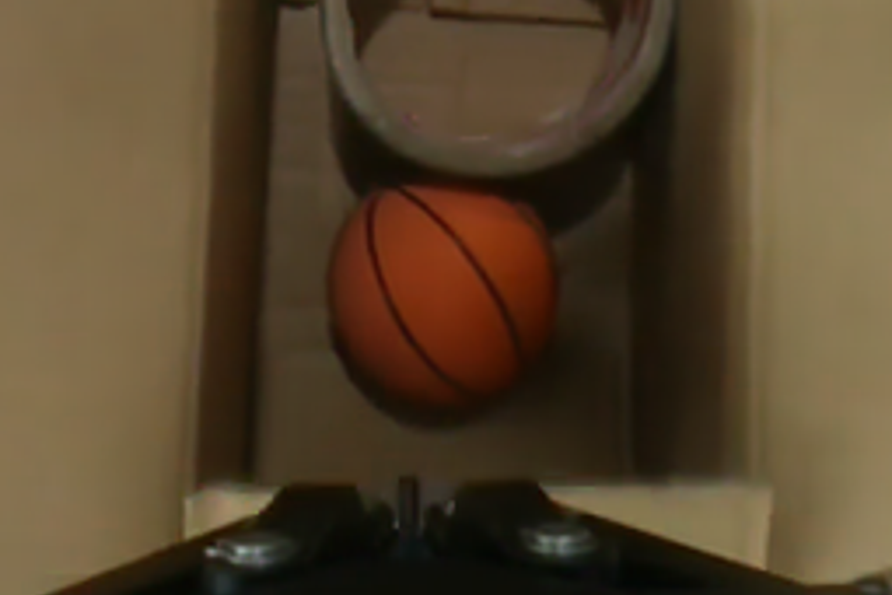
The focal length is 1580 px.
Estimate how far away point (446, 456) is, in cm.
43.4
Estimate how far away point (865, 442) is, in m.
0.288
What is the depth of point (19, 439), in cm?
27.8
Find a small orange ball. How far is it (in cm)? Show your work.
Location: (446, 271)
Opposite edges: (442, 187), (442, 414)
Apparent span = 414 - 187 = 227 px
Actual span ≈ 5.8 cm
Depth = focal length × actual span / apparent span = 1580 × 5.8 / 227 = 40.4 cm
